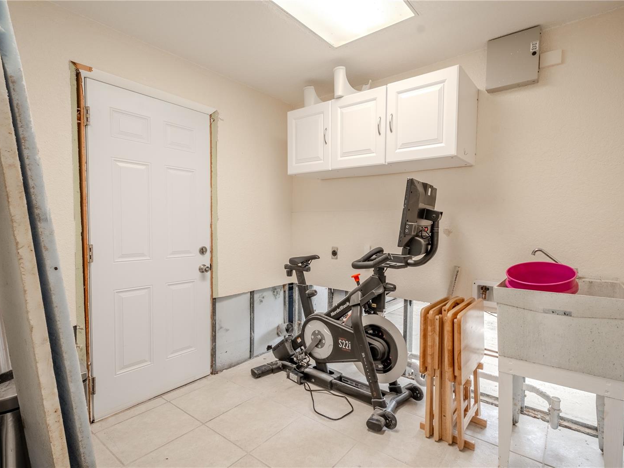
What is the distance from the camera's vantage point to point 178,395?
2.59 meters

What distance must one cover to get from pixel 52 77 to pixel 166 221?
1106mm

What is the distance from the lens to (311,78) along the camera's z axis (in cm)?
287

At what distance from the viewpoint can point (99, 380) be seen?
2.27 meters

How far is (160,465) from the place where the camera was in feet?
6.04

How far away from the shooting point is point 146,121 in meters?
2.45

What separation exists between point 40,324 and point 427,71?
2809mm

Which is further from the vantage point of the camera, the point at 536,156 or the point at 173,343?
the point at 173,343

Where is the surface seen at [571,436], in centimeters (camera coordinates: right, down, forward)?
(164, 128, 197)

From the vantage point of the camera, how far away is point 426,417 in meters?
2.01

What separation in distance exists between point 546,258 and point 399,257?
959mm

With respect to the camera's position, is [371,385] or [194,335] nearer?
[371,385]

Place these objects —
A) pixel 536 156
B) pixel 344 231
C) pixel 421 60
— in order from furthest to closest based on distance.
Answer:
pixel 344 231, pixel 421 60, pixel 536 156

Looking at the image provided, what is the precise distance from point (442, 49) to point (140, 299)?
290 centimetres

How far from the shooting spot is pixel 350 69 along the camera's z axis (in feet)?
8.80

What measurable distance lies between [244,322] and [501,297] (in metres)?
2.29

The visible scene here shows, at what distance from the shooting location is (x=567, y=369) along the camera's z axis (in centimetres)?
150

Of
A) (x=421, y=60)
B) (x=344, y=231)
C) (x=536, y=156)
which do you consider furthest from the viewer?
(x=344, y=231)

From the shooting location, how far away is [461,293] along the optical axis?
2.40 m

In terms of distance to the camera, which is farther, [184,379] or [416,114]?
[184,379]

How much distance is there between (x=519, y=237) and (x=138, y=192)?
2.73m

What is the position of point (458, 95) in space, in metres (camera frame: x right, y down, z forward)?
(0.94, -0.89, 2.02)

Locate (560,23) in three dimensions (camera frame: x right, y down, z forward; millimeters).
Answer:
(1587, -1342, 1984)
